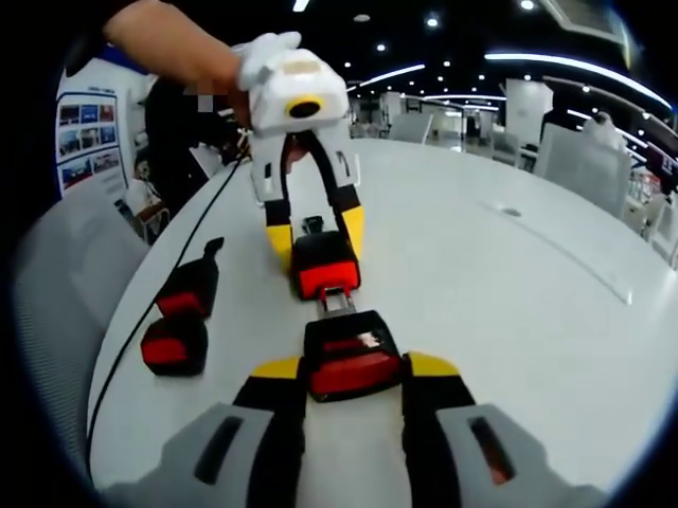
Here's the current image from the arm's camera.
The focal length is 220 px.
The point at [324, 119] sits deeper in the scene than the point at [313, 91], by 34 mm.
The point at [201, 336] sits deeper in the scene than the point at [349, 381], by 33 mm.
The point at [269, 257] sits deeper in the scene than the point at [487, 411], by 181 mm.
